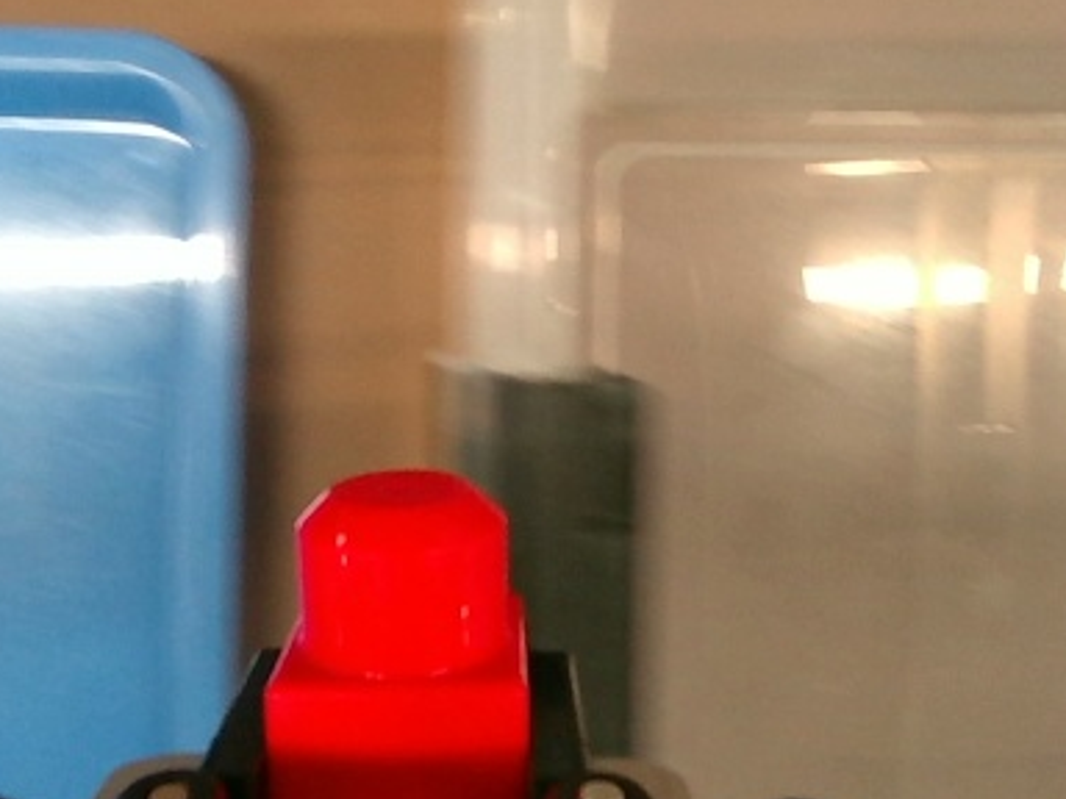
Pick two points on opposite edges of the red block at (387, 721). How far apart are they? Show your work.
Physical span ≈ 3.3 cm
Opposite edges: (262, 721), (531, 721)
Apparent span = 531 − 262 = 269 px
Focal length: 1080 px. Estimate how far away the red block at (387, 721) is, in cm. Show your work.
Depth = focal length × physical span ÷ apparent span = 1080 × 3.3 ÷ 269 = 13.2 cm
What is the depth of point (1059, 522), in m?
0.37
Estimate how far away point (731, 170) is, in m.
0.36
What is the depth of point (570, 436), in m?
0.20
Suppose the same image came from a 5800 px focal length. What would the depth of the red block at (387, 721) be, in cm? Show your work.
Depth = focal length × physical span ÷ apparent span = 5800 × 3.3 ÷ 269 = 71.2 cm
